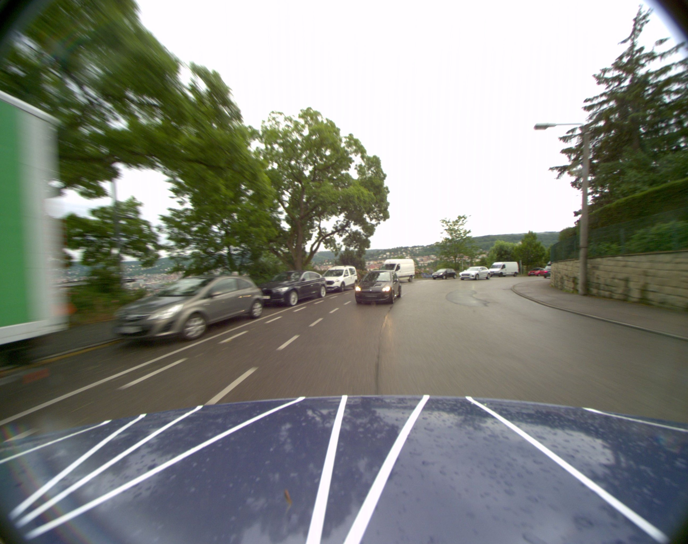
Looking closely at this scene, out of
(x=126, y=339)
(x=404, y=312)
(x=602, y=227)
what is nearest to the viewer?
(x=126, y=339)

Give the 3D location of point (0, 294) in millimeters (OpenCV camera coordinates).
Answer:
(-3425, 202, 2396)

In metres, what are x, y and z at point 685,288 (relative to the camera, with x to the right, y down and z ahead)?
(10.04, 0.40, 7.13)

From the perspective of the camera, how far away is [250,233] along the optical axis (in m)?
12.3

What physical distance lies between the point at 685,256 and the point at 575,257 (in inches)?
261

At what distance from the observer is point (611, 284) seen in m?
10.1

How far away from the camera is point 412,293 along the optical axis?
1432 centimetres

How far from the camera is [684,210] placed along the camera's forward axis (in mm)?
7736

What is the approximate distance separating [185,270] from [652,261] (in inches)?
851

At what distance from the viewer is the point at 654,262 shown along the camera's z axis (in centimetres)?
812

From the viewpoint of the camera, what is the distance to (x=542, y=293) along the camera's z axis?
41.8 ft

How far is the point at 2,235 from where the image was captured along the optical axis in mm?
2425

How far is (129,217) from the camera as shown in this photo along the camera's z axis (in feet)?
35.8

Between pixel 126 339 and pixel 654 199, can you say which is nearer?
pixel 126 339

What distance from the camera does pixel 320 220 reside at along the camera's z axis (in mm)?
27452

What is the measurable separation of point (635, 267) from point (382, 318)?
9.67 m

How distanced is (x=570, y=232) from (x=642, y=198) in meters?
6.29

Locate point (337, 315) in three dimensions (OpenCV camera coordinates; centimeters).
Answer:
(-30, 147, 871)

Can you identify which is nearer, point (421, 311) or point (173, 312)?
point (173, 312)

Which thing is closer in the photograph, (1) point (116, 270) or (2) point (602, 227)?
(1) point (116, 270)

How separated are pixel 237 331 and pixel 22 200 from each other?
486cm

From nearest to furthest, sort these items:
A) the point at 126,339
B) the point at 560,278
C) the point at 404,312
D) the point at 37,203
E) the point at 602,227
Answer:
the point at 37,203 → the point at 126,339 → the point at 404,312 → the point at 602,227 → the point at 560,278

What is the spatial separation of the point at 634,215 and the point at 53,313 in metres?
16.6
